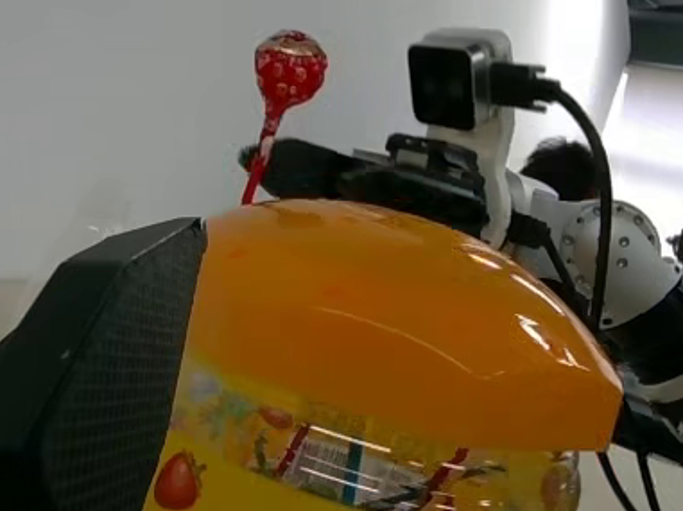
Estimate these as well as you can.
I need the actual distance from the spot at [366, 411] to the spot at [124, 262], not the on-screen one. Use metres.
0.090m

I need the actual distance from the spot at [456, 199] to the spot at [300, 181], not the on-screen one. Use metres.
0.069m

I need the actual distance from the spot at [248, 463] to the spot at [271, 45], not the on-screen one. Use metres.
0.153m

